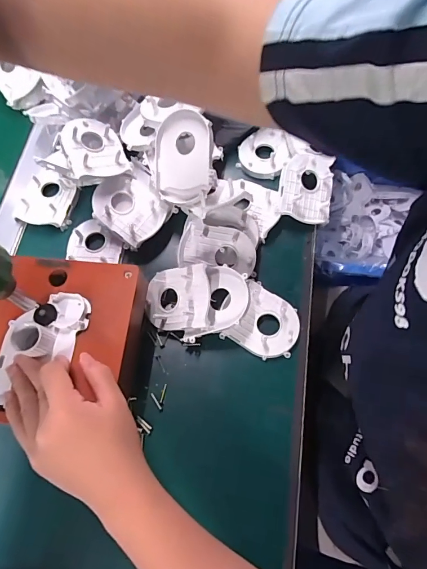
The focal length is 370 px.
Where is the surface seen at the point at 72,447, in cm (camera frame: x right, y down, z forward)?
(-9.9, 11.4, 26.1)

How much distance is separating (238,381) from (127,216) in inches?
8.58

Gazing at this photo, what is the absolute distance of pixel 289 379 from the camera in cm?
37.7

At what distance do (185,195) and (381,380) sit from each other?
26.5 cm

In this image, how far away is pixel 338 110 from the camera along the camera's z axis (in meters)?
0.220

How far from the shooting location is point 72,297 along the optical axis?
13.44 inches

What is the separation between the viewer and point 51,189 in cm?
46.7

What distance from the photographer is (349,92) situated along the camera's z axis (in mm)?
212

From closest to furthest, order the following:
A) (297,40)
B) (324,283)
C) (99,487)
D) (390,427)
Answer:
(297,40), (390,427), (99,487), (324,283)

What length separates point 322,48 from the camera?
20.3 cm

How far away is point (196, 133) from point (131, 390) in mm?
269

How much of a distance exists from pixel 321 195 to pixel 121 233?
0.773 feet

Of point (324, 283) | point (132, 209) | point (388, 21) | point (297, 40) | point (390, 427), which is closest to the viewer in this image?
point (388, 21)

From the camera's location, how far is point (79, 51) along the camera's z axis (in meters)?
0.249

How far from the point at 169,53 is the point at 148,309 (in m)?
0.239

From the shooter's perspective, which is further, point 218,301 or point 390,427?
point 218,301

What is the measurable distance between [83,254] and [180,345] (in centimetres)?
15.7

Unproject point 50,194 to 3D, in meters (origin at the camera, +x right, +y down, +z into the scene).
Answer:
(-0.202, -0.112, 0.462)

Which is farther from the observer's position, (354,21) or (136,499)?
(136,499)

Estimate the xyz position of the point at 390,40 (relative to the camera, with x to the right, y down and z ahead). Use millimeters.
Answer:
(89, -123, 188)

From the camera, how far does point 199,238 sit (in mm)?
403

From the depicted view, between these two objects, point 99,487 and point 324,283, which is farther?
point 324,283

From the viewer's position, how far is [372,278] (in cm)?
58.3
